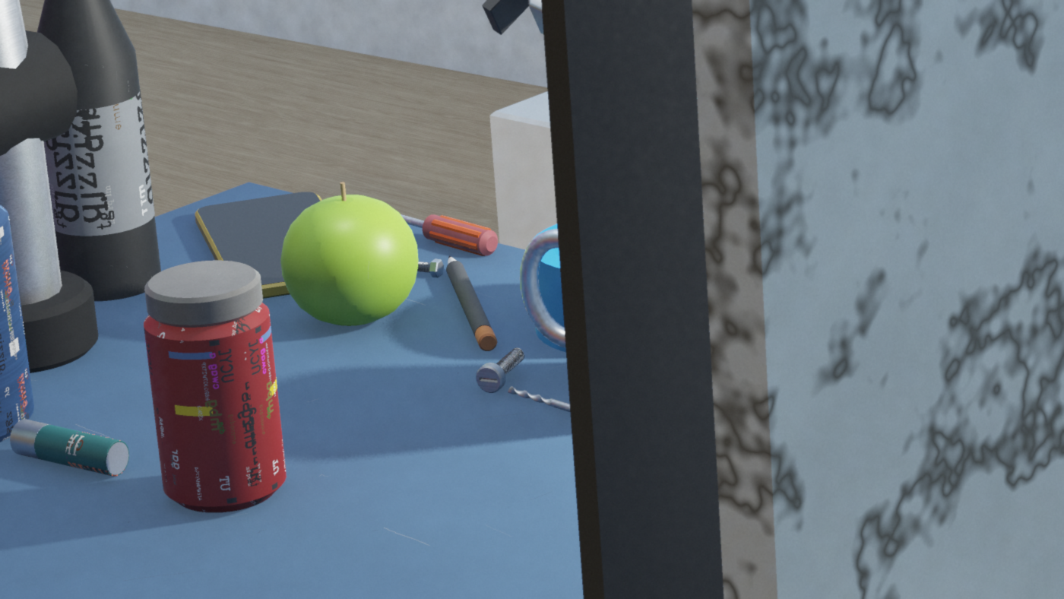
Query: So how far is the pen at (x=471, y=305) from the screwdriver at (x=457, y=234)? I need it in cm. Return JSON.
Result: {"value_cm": 12}
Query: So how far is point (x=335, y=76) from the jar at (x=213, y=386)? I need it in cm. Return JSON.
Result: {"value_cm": 348}
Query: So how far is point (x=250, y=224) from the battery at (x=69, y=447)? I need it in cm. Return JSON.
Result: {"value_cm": 35}
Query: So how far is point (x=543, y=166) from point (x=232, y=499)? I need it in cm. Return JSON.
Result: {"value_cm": 172}
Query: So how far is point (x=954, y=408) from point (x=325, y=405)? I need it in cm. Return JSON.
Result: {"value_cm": 76}
